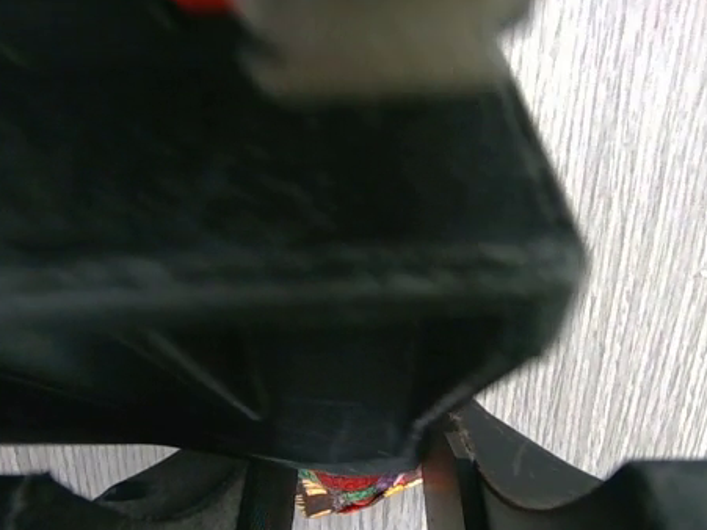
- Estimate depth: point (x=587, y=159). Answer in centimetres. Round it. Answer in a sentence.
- The depth is 15 centimeters.
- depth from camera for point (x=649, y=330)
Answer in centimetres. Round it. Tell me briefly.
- About 16 centimeters from the camera.
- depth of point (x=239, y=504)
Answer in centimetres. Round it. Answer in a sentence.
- The camera is 7 centimeters from point (x=239, y=504).
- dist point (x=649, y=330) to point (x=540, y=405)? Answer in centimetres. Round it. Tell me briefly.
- About 4 centimeters, straight-line.
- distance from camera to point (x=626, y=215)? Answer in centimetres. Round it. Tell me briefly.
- Somewhere near 15 centimeters.
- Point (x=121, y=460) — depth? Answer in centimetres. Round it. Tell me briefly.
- 16 centimeters or so.
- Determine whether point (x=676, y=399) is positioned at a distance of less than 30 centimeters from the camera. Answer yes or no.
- Yes.
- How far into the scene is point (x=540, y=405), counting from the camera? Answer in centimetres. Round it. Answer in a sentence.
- It's roughly 17 centimeters from the lens.
